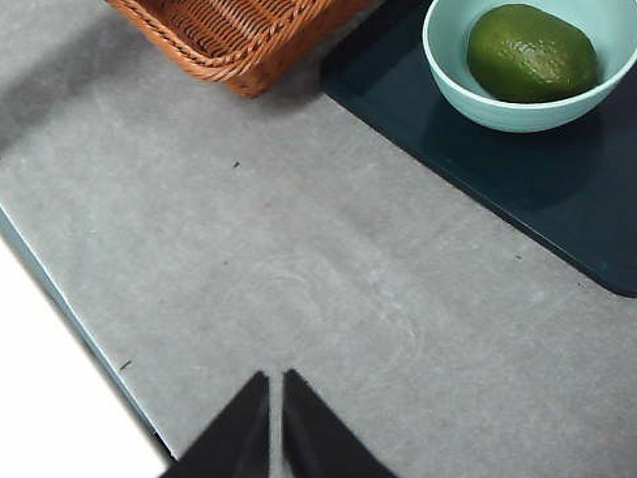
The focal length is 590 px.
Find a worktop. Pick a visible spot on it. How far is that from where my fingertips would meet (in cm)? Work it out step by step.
Where the fingertips would meet: pixel (277, 390), depth ≈ 12.3 cm
Worktop: pixel (276, 265), depth ≈ 38.0 cm
Ahead = object depth − fingertip depth = 38.0 − 12.3 = 25.7 cm
Right of the fingertips ≈ 0.1 cm
Down from the fingertips ≈ -1.9 cm
Distance = √(ahead² + right² + down²) = √(25.7² + 0.1² + (-1.9)²) = 25.8 cm
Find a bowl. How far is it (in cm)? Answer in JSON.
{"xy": [458, 62], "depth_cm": 38.3}
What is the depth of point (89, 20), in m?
0.533
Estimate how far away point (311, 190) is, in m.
0.399
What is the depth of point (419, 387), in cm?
32.7
